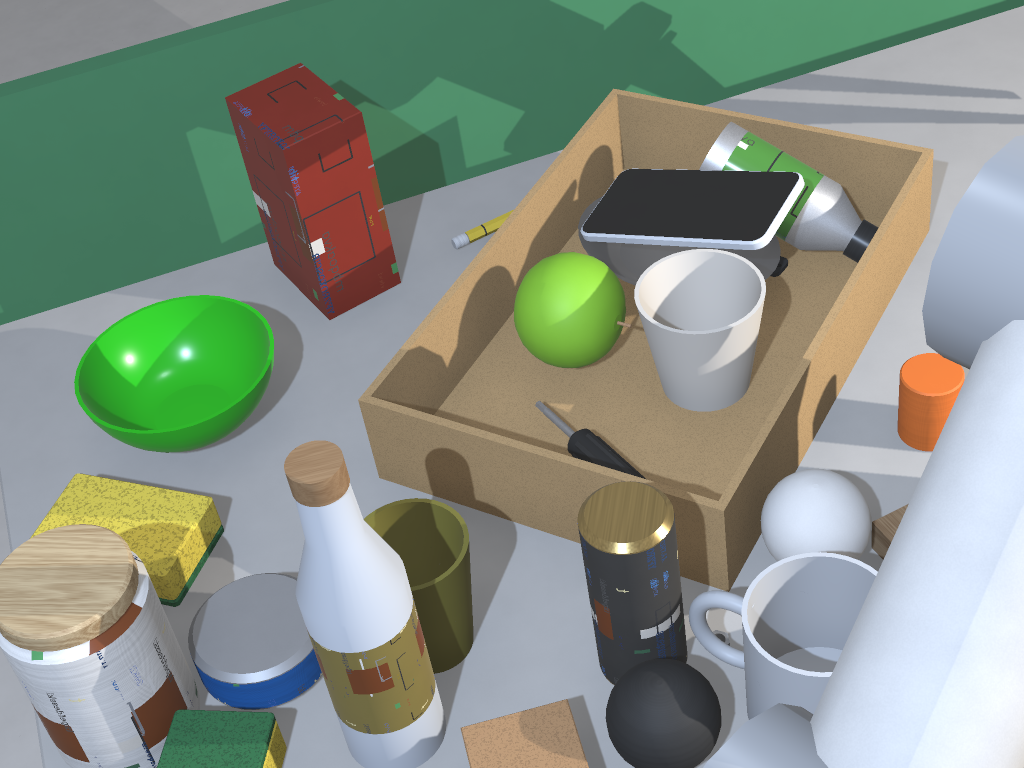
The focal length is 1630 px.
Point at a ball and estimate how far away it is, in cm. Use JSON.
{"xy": [815, 516], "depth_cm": 96.8}
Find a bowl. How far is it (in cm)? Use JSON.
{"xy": [177, 373], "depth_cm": 121.9}
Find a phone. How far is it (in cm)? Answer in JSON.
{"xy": [694, 208], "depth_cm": 116.4}
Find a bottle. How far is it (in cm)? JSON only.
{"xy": [814, 206], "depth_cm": 118.8}
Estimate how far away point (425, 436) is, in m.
1.063
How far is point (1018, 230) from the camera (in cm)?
61.1
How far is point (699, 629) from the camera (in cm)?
94.1
